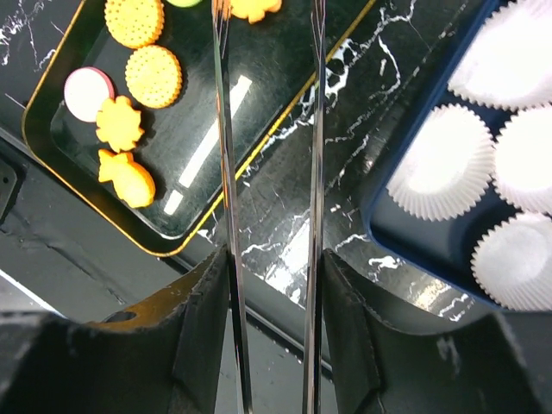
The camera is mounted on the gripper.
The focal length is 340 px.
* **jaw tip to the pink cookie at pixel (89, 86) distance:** 24.6 centimetres
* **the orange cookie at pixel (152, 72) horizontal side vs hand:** left
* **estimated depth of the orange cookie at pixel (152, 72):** 27.1 centimetres
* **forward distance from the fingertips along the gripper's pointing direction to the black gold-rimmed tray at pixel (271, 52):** 18.3 centimetres
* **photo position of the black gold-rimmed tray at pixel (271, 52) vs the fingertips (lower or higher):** higher
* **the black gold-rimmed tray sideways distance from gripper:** left: 0.4 centimetres
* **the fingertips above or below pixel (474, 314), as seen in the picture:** above
